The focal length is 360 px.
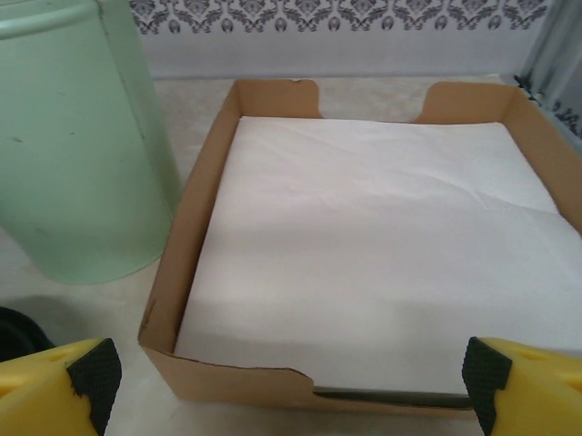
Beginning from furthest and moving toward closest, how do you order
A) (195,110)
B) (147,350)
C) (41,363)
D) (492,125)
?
(195,110)
(492,125)
(147,350)
(41,363)

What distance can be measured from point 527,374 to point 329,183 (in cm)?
16.5

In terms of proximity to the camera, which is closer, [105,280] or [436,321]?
[436,321]

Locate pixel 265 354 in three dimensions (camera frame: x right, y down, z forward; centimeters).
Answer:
(-1.1, 5.6, 15.1)

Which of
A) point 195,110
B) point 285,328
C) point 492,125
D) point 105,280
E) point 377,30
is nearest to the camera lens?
point 285,328

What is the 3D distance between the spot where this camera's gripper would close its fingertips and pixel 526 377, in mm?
52

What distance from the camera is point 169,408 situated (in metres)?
0.16

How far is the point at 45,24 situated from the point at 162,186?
95 mm

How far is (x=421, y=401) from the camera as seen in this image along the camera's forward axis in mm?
143

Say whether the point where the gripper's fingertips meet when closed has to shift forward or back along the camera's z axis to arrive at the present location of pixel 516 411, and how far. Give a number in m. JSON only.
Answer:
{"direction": "back", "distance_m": 0.019}

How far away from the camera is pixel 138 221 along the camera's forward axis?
19.8cm

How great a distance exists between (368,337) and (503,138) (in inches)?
7.51

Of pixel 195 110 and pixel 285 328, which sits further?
pixel 195 110

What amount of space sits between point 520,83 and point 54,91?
0.48 metres

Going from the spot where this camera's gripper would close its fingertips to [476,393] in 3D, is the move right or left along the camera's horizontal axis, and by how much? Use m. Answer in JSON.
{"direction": "right", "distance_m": 0.046}

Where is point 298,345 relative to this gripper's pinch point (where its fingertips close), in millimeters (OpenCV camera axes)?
(3, 18, 59)

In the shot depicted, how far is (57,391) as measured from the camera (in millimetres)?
71

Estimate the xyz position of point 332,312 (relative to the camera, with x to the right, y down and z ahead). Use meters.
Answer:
(0.019, 0.041, 0.162)

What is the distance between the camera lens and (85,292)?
8.12 inches

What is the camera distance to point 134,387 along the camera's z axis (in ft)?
0.56

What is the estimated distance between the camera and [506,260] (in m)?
0.18

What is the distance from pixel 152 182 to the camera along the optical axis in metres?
0.19

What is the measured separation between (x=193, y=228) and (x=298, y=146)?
104mm

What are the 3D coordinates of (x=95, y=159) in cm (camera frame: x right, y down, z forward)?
(-8.9, -2.9, 16.2)

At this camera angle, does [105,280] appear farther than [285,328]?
Yes

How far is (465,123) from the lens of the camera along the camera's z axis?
10.66 inches

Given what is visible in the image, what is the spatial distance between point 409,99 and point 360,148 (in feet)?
0.49
